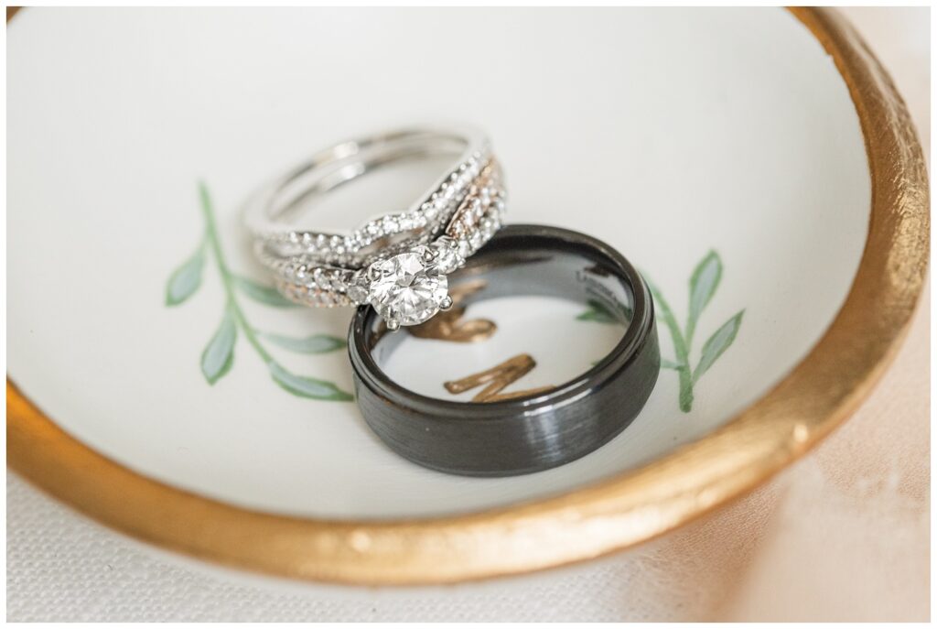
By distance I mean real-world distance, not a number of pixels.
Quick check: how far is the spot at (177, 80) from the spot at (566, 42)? roughly 35 millimeters
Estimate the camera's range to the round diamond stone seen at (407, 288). roughly 115 millimeters
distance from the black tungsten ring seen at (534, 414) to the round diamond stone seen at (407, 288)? roughly 17 millimeters
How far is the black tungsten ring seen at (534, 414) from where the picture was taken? roughly 103 millimeters
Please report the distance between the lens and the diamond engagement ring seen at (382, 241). roughly 121 millimeters
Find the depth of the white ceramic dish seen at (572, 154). roughly 133 millimeters
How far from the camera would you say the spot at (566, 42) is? roughly 135 millimeters
